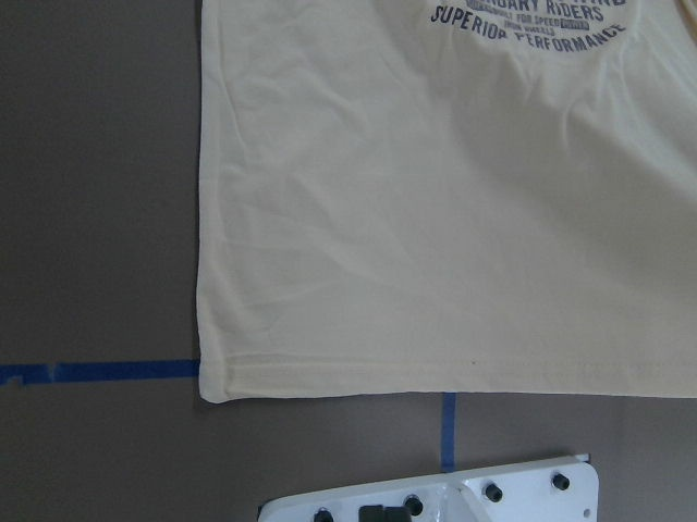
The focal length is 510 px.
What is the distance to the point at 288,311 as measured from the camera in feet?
0.96

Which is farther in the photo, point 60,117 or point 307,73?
point 307,73

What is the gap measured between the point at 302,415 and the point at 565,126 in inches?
10.34

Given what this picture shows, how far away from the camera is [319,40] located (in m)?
0.31

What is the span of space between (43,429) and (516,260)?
29.8 cm

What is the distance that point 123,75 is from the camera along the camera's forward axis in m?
0.27

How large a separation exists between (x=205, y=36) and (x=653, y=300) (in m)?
0.35

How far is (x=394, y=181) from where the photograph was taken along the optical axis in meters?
0.32

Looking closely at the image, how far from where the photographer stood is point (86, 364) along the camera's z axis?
0.859 feet

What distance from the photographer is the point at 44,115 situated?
254mm

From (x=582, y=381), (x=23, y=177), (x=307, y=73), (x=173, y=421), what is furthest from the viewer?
(x=582, y=381)

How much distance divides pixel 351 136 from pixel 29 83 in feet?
0.56

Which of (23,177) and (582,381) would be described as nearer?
(23,177)

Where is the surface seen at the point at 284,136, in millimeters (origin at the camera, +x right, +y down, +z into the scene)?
(-37, -75, 296)

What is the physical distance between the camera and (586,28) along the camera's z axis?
1.226 ft

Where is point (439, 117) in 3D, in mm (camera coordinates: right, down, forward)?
(60, -96, 334)

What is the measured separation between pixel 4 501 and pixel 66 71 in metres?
0.22

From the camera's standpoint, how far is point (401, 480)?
12.25 inches

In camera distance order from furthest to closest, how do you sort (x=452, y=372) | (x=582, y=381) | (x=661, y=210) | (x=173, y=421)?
(x=661, y=210) → (x=582, y=381) → (x=452, y=372) → (x=173, y=421)

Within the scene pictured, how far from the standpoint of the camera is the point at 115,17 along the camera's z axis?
26.5 cm

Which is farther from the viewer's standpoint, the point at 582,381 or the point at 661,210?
the point at 661,210

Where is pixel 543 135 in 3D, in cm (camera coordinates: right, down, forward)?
(13.5, -8.9, 35.0)

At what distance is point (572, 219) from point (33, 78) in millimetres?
338
